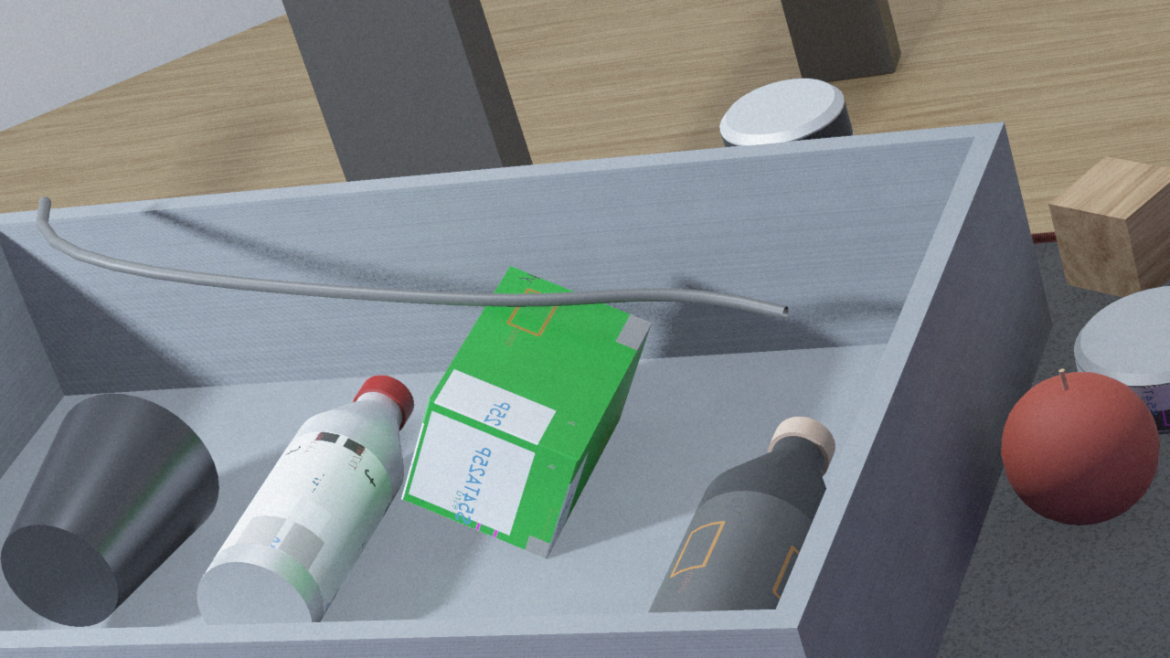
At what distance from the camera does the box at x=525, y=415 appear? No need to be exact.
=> 1.5 m
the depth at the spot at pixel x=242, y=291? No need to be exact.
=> 1.8 m
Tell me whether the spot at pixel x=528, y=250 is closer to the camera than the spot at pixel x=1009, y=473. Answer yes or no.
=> No
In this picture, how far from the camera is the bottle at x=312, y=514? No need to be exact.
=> 1.6 m
